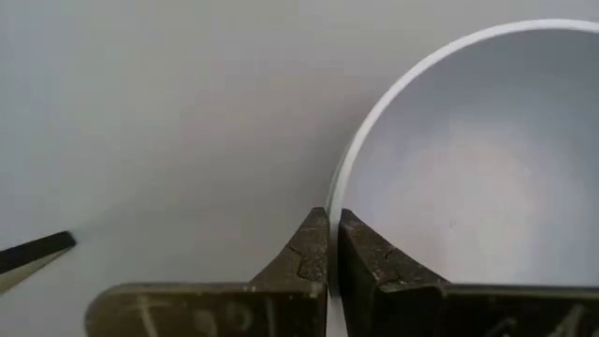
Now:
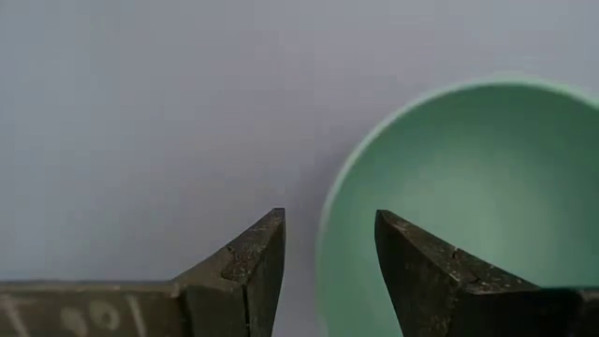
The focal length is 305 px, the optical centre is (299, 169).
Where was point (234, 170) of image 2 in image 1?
[299, 119]
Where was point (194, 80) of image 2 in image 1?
[259, 27]
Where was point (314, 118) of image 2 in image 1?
[379, 67]
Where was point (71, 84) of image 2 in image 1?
[140, 32]
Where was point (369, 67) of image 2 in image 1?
[438, 13]
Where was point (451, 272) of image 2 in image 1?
on the gripper
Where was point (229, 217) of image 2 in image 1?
[295, 164]
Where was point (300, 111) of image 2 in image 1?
[366, 60]
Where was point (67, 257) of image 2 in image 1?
[144, 199]
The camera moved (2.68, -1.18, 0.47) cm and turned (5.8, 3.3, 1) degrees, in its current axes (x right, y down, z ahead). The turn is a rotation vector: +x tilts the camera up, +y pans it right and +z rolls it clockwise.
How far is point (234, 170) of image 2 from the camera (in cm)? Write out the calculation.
Match in image 1: (299, 119)
Lens distortion: small
With the camera's turn undone = (299, 119) rotated by (-5.8, -3.3, -1) degrees = (281, 150)
Disparity in x = 281 - 234 = 47 px
Pixels from centre = 281 - 299 = -18 px
Depth = (focal length × move right - pixels from centre × move ahead) / disparity = (305 × 2.68 - (-18) × 0.47) / 47 = (817.4 - (-8.46)) / 47 = 825.86 / 47 = 17.6 cm
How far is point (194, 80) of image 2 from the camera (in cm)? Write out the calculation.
Match in image 1: (259, 27)
Lens distortion: small
With the camera's turn undone = (259, 27) rotated by (-5.8, -3.3, -1) degrees = (241, 63)
Disparity in x = 241 - 194 = 47 px
Pixels from centre = 241 - 299 = -58 px
Depth = (focal length × move right - pixels from centre × move ahead) / disparity = (305 × 2.68 - (-58) × 0.47) / 47 = (817.4 - (-27.26)) / 47 = 844.66 / 47 = 18.0 cm
